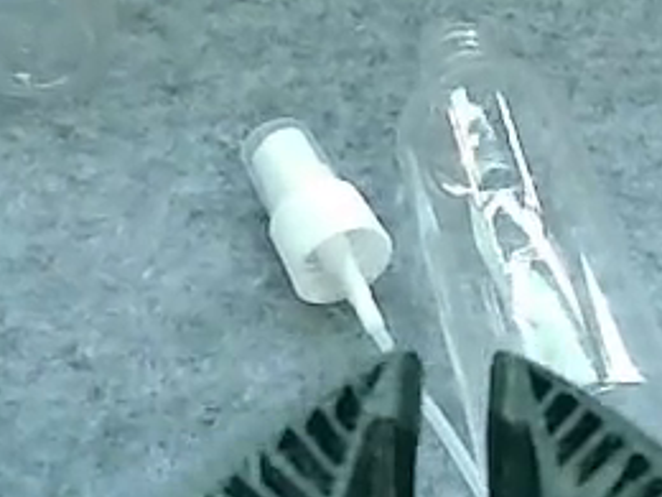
Operator: Which one's further back, the point at 411,169 or the point at 520,465?
Robot: point at 411,169
Operator: Which one's further back, the point at 299,350 or the point at 655,64?
Robot: point at 655,64
Operator: Which one's further back, the point at 115,223 or the point at 604,345?
Robot: point at 115,223
Operator: Camera distance of the point at 220,228, in cm?
Robot: 27.0
